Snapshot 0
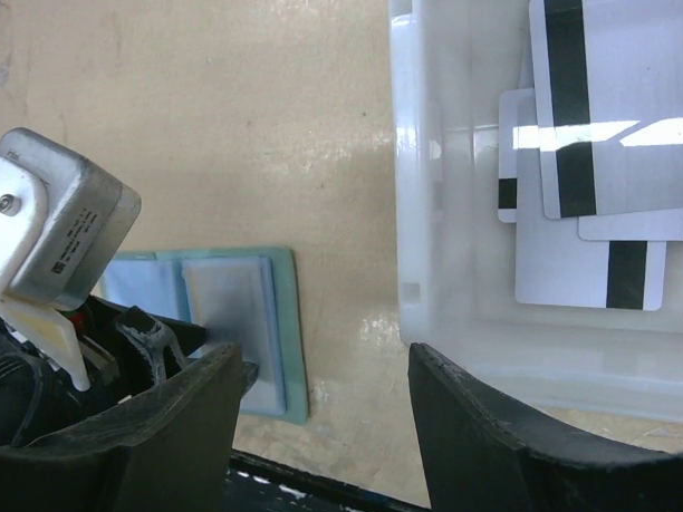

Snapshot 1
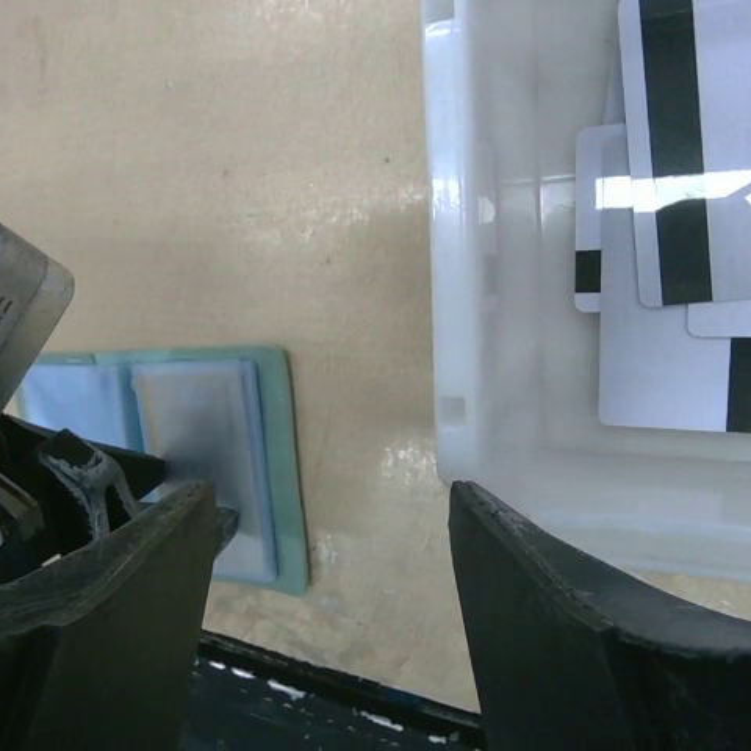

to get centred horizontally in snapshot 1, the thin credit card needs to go left.
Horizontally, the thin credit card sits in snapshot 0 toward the right.
